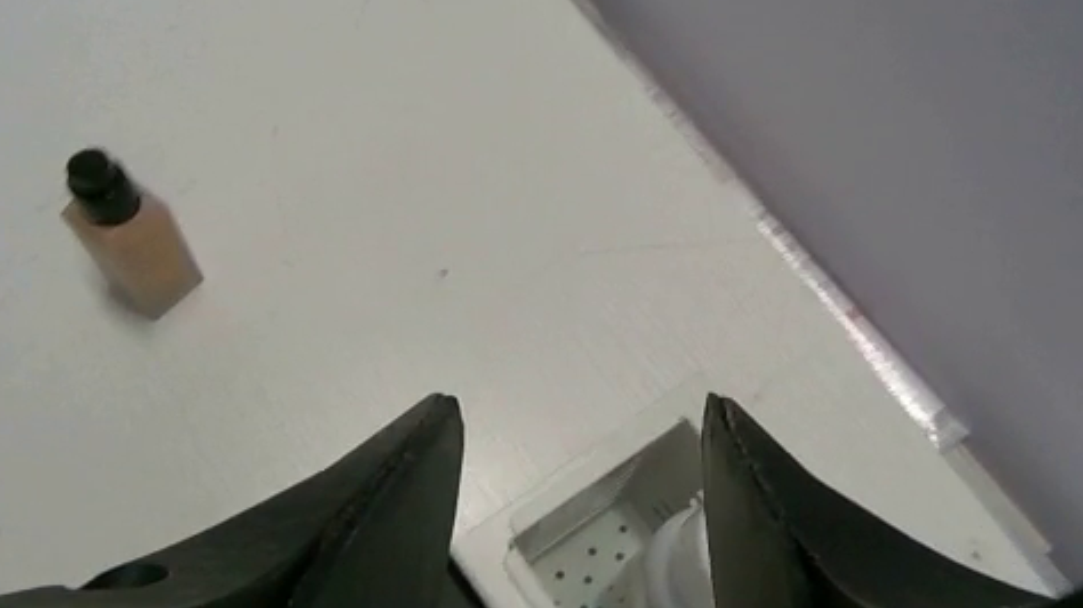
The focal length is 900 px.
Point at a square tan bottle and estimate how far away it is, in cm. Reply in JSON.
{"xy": [126, 227], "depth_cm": 37.1}
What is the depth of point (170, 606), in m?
0.06
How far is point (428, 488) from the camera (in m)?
0.13
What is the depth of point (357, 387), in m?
0.43
